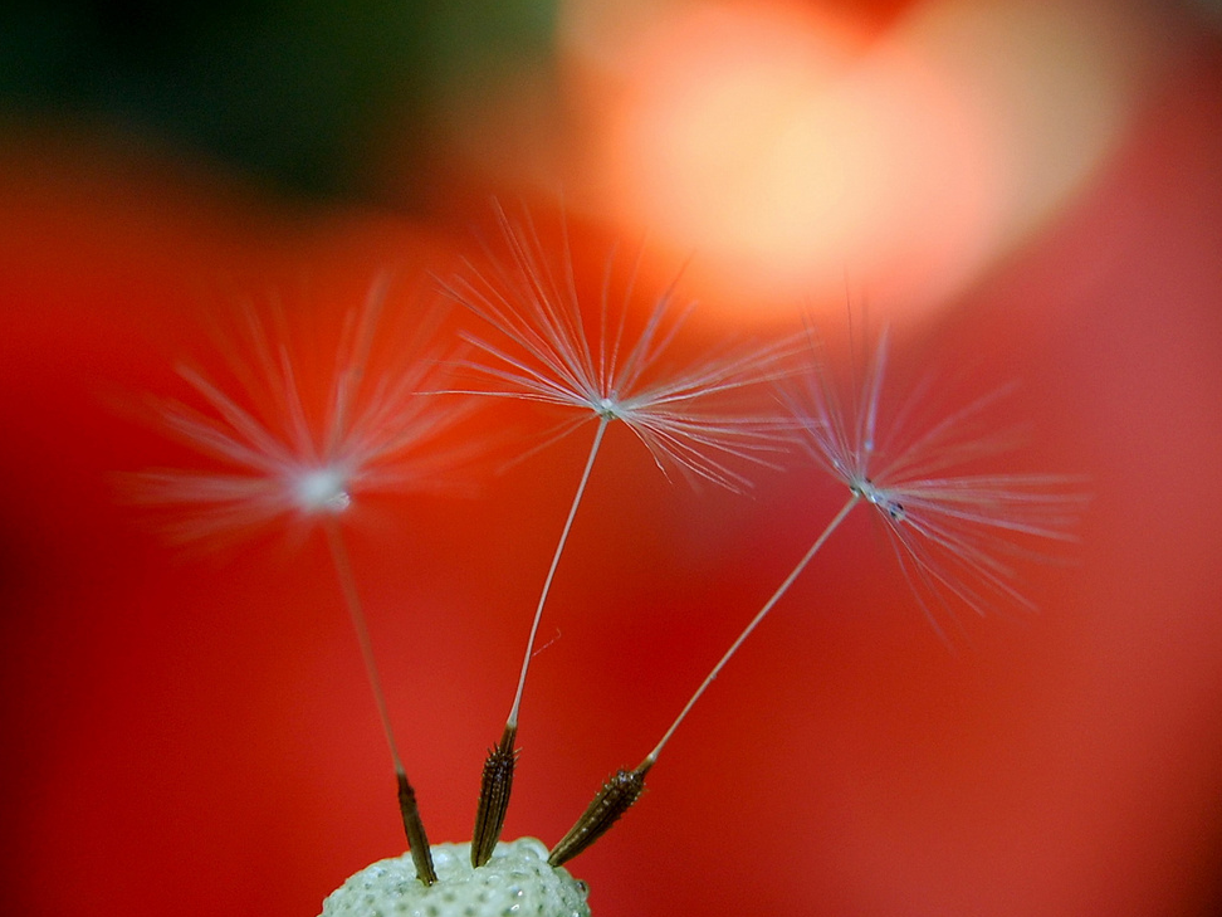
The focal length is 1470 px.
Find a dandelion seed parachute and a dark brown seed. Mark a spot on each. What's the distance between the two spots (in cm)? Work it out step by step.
Dandelion seed parachute: pixel (610, 396), depth ≈ 3.8 cm
Dark brown seed: pixel (494, 798), depth ≈ 3.2 cm
Difference across the image ≈ 1.0 cm
Depth difference = 3.8 - 3.2 = 0.6 cm
Distance = sqrt(difference across the image^2 + depth difference^2) = sqrt(1.0^2 + 0.6^2) = 1.2 cm
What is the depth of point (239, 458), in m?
0.039
